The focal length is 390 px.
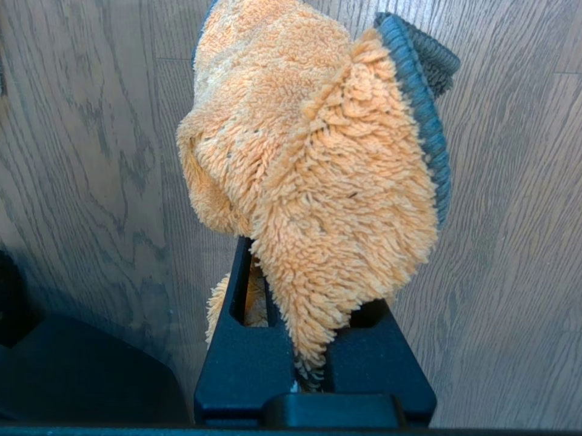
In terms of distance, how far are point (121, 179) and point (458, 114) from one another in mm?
361

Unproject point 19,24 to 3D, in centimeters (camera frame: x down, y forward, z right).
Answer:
(-18.3, 34.7, -25.7)

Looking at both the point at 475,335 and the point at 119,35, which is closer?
the point at 119,35

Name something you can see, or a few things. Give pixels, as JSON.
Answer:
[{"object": "orange fluffy cloth", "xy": [320, 169]}]

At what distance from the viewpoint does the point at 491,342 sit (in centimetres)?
54.3

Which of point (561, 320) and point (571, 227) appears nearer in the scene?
point (571, 227)

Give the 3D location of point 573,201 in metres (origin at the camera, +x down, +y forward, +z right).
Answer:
(-0.018, 0.458, 0.314)

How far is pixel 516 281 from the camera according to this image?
1.651 feet

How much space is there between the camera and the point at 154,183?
0.422 meters

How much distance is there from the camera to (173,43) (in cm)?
36.2

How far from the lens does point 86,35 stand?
1.164 feet

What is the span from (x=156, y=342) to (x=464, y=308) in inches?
16.09

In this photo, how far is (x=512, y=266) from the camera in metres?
0.493

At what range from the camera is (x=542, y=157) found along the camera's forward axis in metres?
0.433

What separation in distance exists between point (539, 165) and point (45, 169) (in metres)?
0.537

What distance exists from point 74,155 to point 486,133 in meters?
0.435

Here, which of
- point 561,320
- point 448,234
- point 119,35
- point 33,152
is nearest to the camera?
point 119,35

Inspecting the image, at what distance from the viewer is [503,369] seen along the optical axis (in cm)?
56.5
